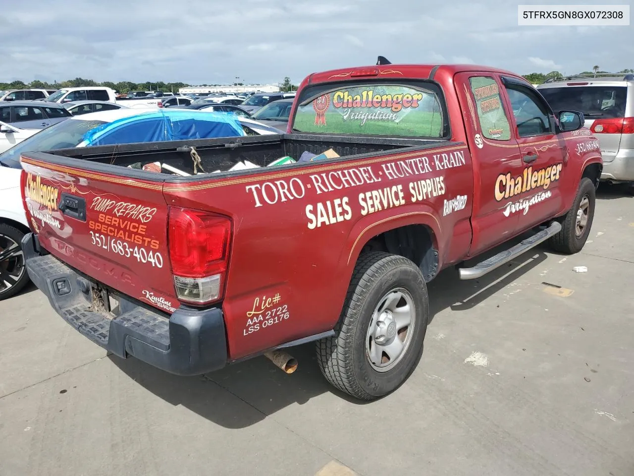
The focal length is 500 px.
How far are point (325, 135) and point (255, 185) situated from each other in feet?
7.57

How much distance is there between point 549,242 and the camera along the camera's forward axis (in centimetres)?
583

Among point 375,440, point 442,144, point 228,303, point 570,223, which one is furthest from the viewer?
point 570,223

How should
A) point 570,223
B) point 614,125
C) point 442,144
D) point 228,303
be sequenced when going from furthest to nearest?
point 614,125 > point 570,223 > point 442,144 > point 228,303

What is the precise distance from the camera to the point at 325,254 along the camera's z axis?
253 centimetres

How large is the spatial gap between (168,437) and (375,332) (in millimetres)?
1331

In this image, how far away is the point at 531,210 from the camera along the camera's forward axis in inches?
177

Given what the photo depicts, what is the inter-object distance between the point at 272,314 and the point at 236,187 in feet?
2.06

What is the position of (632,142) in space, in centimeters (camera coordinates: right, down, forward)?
(497, -150, 791)

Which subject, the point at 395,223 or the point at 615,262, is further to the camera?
the point at 615,262

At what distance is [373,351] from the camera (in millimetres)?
3031

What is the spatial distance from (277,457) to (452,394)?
1203mm

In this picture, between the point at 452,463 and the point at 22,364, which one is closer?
the point at 452,463

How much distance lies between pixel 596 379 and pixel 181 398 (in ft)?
8.97

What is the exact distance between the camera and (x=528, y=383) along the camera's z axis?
130 inches

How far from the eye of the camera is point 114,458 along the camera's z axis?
2.69 meters

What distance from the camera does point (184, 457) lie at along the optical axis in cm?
268

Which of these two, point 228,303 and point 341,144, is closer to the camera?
point 228,303

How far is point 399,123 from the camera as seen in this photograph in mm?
3961

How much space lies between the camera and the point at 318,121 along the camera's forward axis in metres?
4.58

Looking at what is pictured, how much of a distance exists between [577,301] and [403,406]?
2.40 meters

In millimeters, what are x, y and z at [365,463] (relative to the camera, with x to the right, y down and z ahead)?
(254, 1176, 2613)

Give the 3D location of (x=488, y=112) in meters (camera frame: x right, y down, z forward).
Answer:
(1.33, -0.97, 3.89)
